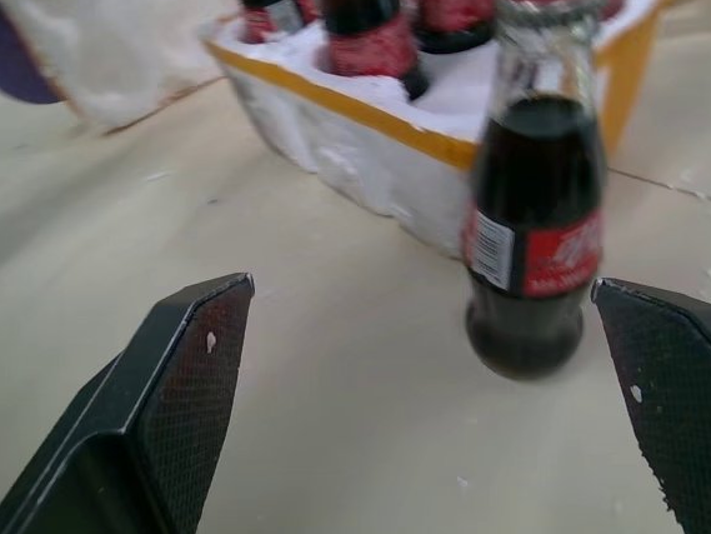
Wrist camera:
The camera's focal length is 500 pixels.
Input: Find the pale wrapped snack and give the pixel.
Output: I'd need a view that shows the pale wrapped snack, and this one doesn't.
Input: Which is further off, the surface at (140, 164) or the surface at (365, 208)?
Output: the surface at (140, 164)
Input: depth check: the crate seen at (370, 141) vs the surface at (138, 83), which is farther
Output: the surface at (138, 83)
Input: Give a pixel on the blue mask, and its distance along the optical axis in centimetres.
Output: I'd need a view that shows the blue mask, and this one doesn't.
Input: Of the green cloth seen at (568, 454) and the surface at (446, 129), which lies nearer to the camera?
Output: No green cloth in view, so I can't say.
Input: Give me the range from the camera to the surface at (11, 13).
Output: 39.8 centimeters
